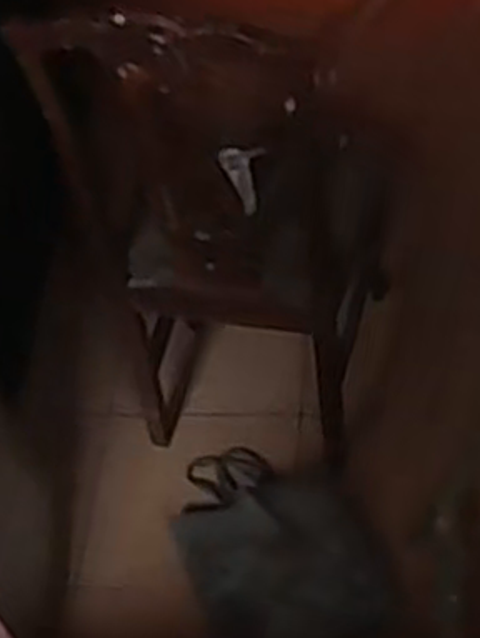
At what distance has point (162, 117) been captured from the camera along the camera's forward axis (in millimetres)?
1660

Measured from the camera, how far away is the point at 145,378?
2051 millimetres

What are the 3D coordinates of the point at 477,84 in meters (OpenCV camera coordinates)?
(0.437, -0.428, 2.035)

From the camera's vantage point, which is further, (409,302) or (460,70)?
(409,302)

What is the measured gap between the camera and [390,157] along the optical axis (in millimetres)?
2136

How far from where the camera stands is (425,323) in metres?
2.210

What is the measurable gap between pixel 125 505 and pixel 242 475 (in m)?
0.222

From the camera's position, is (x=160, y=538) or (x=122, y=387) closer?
(x=160, y=538)

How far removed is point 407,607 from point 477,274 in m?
0.785

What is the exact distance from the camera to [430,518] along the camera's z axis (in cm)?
176.4

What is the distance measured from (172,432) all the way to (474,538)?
2.043 feet

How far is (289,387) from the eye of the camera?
84.09 inches

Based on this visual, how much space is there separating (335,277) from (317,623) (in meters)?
0.592

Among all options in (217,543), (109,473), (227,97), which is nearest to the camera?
(227,97)

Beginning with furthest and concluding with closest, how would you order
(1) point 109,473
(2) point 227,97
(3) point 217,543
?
(1) point 109,473 > (3) point 217,543 > (2) point 227,97

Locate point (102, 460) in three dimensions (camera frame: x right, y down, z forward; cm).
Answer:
(-26.2, 27.2, 210.8)

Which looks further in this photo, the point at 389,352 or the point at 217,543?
the point at 389,352

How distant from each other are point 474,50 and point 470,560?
912mm

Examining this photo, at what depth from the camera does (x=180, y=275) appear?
1.802 metres

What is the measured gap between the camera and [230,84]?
5.317 feet

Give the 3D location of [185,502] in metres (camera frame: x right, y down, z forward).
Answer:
(-0.100, 0.335, 1.989)

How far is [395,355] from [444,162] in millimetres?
388

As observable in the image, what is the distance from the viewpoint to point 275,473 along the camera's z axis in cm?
200.1
